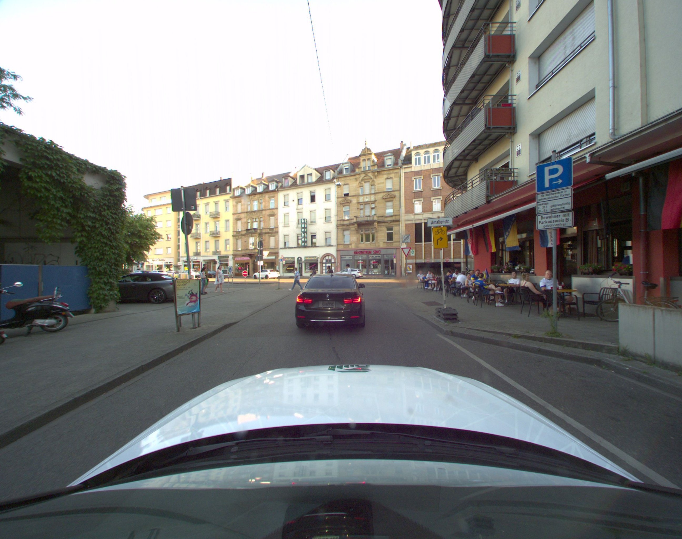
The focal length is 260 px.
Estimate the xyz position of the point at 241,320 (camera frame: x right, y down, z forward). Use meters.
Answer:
(-3.36, 1.66, 8.20)

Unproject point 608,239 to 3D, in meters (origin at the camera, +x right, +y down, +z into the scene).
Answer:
(7.85, -0.84, 7.61)

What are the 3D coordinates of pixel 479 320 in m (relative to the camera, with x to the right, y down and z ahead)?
(3.68, 1.42, 7.03)

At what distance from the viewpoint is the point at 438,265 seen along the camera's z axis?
5327 centimetres

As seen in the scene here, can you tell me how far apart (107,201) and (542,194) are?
13.0m

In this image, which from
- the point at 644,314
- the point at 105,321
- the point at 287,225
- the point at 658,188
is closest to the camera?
the point at 644,314

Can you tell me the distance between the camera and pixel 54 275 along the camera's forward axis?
747 centimetres

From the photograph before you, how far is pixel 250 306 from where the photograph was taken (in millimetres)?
10957

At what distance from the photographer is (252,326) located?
7.03 m

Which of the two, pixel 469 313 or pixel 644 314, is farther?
pixel 469 313

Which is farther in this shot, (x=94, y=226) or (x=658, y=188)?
(x=94, y=226)

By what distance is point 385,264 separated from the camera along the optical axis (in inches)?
1621

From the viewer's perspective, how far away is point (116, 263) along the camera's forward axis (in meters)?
9.23

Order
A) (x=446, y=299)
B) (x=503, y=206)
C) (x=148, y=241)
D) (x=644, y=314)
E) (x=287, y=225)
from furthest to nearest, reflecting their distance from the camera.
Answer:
(x=287, y=225) > (x=148, y=241) > (x=446, y=299) > (x=503, y=206) > (x=644, y=314)

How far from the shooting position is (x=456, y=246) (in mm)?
35957

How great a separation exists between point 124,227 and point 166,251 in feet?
200

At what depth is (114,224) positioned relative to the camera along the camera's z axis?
925cm

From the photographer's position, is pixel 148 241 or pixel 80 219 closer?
pixel 80 219

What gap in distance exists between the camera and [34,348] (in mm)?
4803

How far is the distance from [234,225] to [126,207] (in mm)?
44706

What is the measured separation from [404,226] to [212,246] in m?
40.0

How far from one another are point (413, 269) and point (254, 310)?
1234 inches

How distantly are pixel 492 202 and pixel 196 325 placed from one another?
431 inches
